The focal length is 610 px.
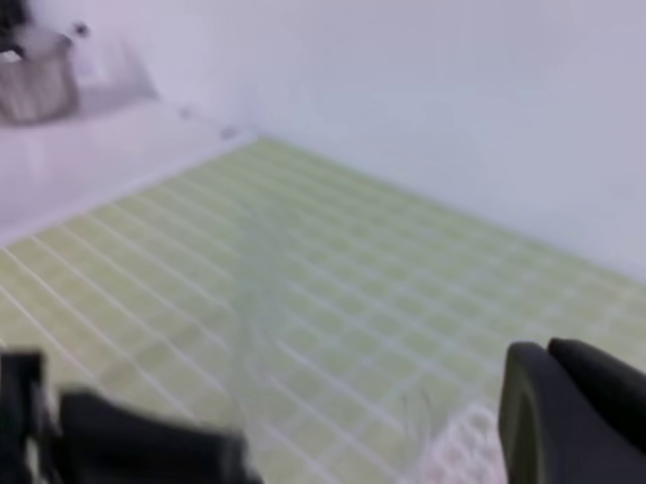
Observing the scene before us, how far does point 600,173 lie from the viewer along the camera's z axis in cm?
67.3

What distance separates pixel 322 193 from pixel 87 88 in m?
0.78

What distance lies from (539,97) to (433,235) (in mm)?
206

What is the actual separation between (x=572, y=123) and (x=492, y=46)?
12.4 centimetres

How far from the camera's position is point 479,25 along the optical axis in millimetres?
693

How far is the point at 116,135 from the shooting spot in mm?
1156

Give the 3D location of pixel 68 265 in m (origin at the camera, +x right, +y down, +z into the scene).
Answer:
(-0.306, 0.008, 0.774)

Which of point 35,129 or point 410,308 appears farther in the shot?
point 35,129

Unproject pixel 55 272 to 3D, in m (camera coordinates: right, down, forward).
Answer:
(-0.317, 0.016, 0.762)

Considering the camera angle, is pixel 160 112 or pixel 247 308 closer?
pixel 247 308

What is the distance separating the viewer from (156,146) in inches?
43.51

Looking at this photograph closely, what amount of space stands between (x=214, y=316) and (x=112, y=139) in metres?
0.61

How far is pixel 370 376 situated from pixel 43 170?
0.73 metres

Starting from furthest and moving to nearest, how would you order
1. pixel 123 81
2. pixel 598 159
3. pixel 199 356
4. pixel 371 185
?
pixel 123 81, pixel 371 185, pixel 598 159, pixel 199 356

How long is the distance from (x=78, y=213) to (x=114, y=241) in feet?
0.39

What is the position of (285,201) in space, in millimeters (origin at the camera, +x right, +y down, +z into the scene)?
(-39, -85, 885)

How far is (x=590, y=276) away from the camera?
2.323 ft

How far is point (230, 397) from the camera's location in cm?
57.2

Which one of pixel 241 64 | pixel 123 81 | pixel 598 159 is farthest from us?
pixel 123 81

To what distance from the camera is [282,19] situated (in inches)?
35.81

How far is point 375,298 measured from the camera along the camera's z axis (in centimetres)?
68.7

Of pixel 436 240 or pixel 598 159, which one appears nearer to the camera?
pixel 598 159

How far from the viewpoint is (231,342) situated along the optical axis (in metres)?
0.64
